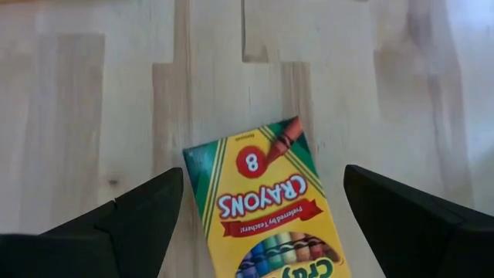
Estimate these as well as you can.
Q: Up or down in the image to point at the yellow crayon box at pixel (x=262, y=205)? Reply in plain English.
A: Move down in the image.
Q: How much farther forward along the approach axis is the yellow crayon box at pixel (x=262, y=205) than the fingertips (inches)? Reply in plain English.
A: 0.9 inches ahead.
